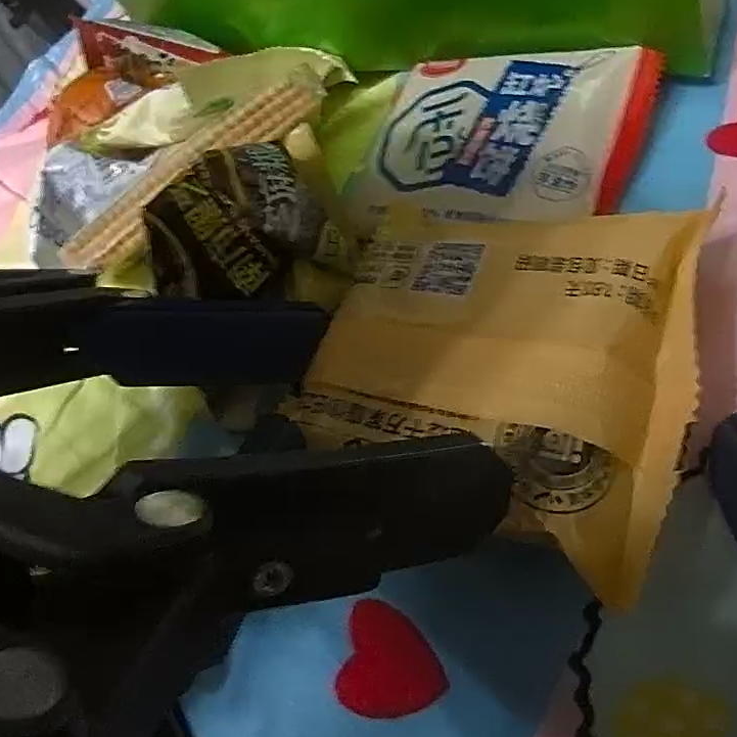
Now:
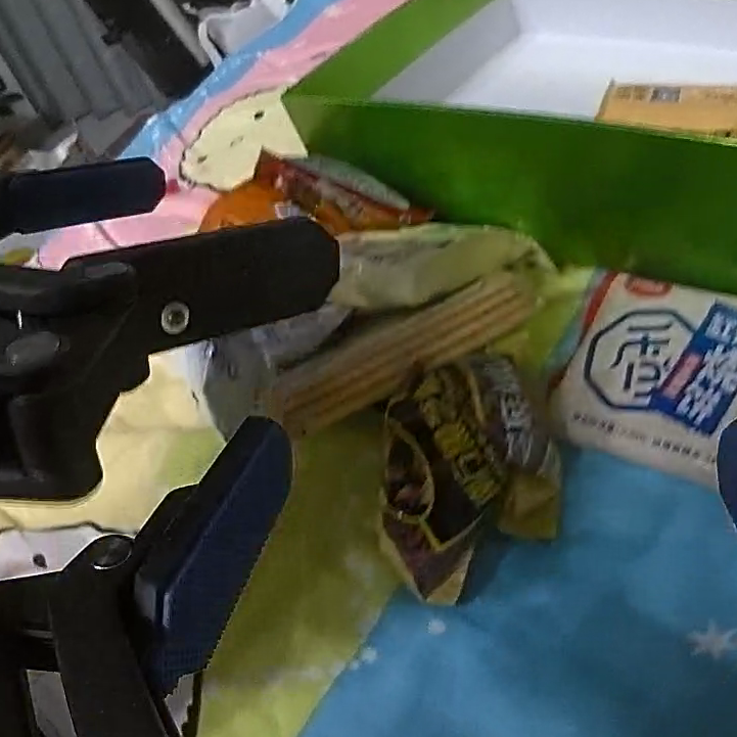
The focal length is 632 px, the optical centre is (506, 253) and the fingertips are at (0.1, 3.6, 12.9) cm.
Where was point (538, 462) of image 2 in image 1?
[312, 241]
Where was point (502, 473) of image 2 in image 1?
[269, 254]
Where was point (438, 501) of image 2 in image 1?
[202, 293]
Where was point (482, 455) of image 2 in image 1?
[237, 229]
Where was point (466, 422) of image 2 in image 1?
[219, 199]
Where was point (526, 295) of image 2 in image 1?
[310, 92]
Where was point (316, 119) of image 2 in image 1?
out of view
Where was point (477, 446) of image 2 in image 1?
[231, 221]
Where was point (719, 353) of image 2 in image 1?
[514, 109]
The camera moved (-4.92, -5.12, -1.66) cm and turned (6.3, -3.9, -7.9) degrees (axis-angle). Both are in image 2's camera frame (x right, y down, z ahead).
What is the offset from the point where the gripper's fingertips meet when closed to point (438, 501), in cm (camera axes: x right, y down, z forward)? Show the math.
Match in image 1: (202, 293)
Lens distortion: too large to triangulate
Estimated depth ≈ 15.9 cm
Right of the camera ≈ -1.8 cm
Down from the camera ≈ 6.6 cm
Offset = (right, down, depth) − fingertips = (-1.8, 6.6, 15.9) − (0.1, 3.6, 12.9) = (-1.9, 3.0, 3.0) cm
Is that point where the fingertips would close? no
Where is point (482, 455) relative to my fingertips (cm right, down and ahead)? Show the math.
Match in image 1: (237, 229)
Lens distortion: too large to triangulate
Estimated depth ≈ 16.2 cm
Right of the camera ≈ -0.6 cm
Down from the camera ≈ 5.4 cm
Offset = (right, down, depth) − fingertips = (-0.6, 5.4, 16.2) − (0.1, 3.6, 12.9) = (-0.7, 1.8, 3.3) cm
Is that point where the fingertips would close? no
